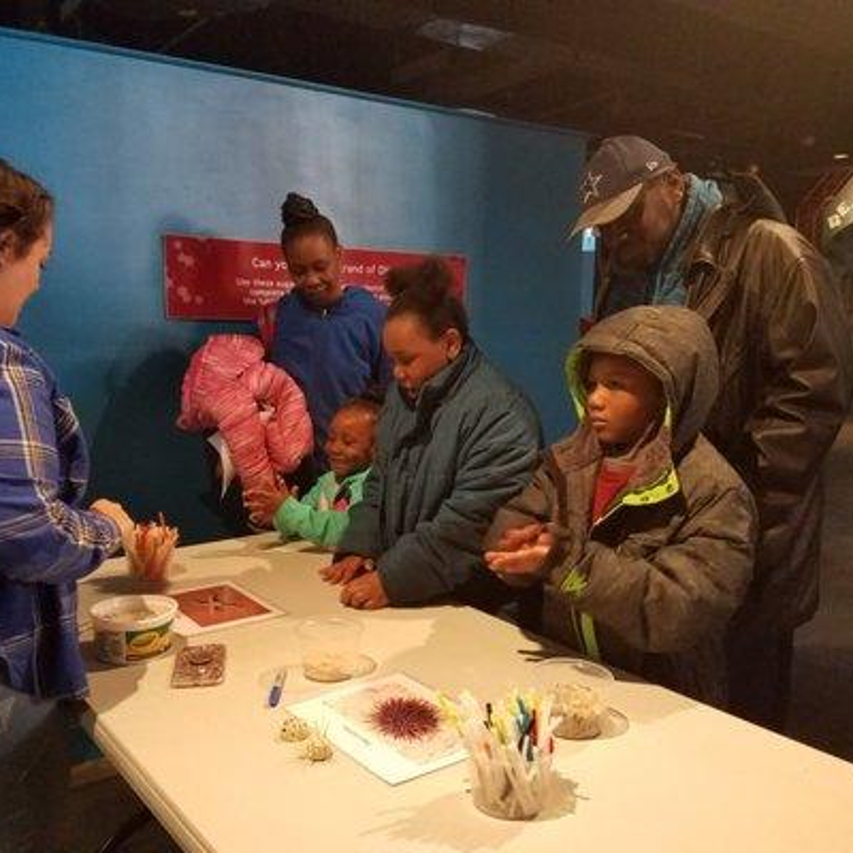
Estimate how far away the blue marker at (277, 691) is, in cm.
141.9
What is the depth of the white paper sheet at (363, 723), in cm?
127.0
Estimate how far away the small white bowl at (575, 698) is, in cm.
134.3
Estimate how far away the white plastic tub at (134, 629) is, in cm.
155.2
